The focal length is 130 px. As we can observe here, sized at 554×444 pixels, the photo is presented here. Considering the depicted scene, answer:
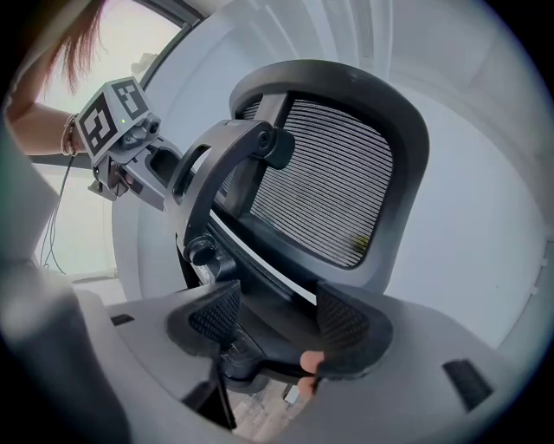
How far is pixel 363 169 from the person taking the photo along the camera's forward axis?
9.7 centimetres

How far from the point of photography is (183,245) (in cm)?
8.7

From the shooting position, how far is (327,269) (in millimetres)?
92

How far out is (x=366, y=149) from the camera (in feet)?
0.312

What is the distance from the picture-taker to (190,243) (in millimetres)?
90

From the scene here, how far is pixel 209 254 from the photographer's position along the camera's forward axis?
0.094 m

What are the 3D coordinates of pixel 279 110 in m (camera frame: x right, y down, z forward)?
(0.001, -0.106, 0.106)

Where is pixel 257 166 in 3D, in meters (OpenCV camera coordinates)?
(-0.018, -0.048, 0.113)

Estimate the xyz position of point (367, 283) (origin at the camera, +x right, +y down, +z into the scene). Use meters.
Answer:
(0.069, 0.049, 0.083)

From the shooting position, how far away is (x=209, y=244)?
9.3 centimetres

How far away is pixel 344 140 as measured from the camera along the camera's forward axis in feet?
0.330

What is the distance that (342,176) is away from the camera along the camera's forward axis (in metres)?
0.103
